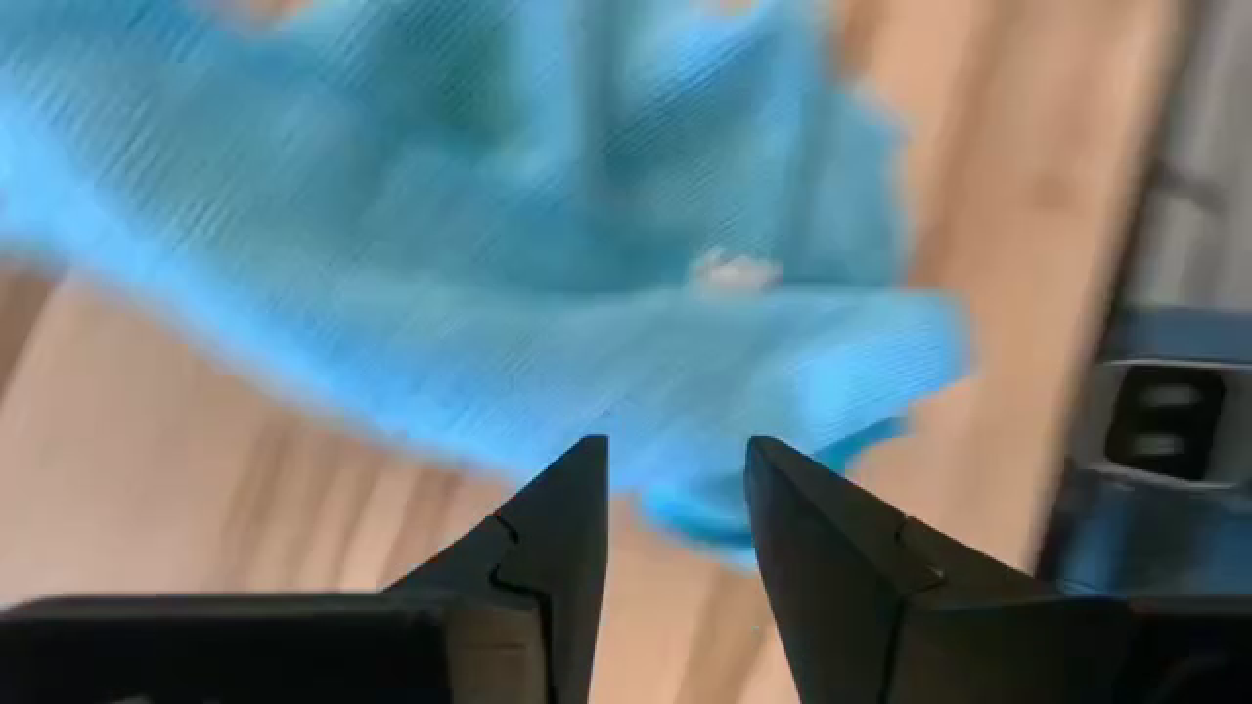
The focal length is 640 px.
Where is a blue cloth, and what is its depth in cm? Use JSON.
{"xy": [509, 253], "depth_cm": 16.9}
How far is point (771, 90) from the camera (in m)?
0.20
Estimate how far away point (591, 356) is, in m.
0.17
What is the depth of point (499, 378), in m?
0.16
